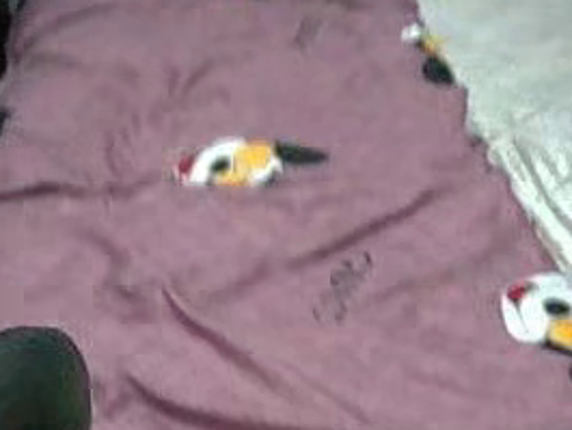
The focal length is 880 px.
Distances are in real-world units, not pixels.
<question>I'm wondering how far the point at (48,65) is from the point at (406,135).</question>
<answer>roughly 412 mm</answer>
<question>The point at (426,130) is how far from the camera?</question>
<answer>I'd say 818 mm.</answer>
<question>the point at (48,65) further from lens than the point at (406,135)</question>
<answer>yep</answer>
<question>Tell me whether the point at (275,346) is closer to the camera than the point at (46,126).</question>
<answer>yep</answer>
<question>Is the point at (426,258) more than 1200 mm from where the picture was taken?</question>
<answer>nope</answer>
<question>Depth reading at the point at (290,111)?</question>
<answer>Depth: 869 mm.</answer>
